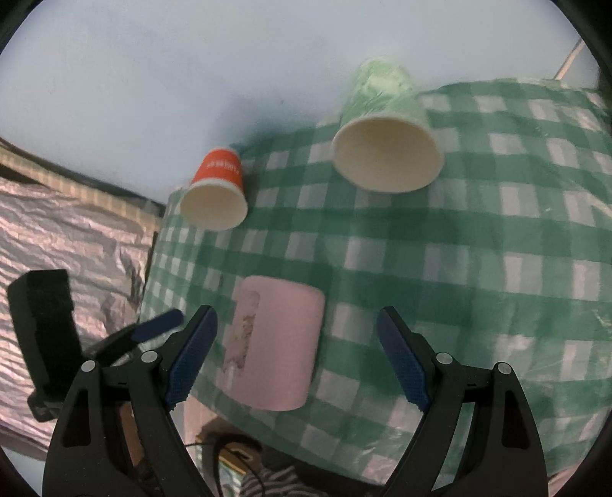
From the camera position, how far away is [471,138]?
15.7cm

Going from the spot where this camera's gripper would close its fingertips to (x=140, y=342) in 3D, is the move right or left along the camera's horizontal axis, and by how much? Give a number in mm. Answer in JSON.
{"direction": "left", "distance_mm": 155}

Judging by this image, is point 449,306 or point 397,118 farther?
point 449,306

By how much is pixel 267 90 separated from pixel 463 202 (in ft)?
0.827

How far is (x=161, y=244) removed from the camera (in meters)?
0.476

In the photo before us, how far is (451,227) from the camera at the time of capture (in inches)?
6.17

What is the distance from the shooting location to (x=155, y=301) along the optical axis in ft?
1.386

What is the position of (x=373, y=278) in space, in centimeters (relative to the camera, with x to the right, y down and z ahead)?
(6.3, 2.4, 18.6)

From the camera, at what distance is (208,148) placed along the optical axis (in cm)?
37.3

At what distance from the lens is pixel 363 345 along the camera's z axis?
17.3cm

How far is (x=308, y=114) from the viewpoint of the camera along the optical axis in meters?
0.279

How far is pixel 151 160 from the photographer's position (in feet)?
1.344

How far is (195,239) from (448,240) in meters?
0.367

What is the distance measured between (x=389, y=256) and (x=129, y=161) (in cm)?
54.5

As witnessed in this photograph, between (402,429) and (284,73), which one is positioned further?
(284,73)

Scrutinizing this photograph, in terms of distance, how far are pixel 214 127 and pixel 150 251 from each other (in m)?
0.487

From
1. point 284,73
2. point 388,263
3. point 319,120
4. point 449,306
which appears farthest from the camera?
point 319,120

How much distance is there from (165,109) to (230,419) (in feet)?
1.439

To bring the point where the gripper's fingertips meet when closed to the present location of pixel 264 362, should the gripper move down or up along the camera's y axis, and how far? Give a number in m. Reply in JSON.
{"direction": "down", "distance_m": 0.040}

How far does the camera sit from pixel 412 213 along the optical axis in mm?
181

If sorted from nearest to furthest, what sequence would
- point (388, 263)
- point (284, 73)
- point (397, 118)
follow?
point (397, 118)
point (388, 263)
point (284, 73)

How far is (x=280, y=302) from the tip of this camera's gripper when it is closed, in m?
0.033

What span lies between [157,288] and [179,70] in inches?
16.08

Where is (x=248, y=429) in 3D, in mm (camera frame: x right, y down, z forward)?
(-56, 207, 209)

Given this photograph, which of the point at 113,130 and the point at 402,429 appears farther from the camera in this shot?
the point at 113,130

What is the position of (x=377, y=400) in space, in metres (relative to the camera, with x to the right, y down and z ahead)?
(0.063, 0.120, 0.151)

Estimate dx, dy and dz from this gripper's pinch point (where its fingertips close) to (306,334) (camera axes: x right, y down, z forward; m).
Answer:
(0.006, 0.026, 0.036)
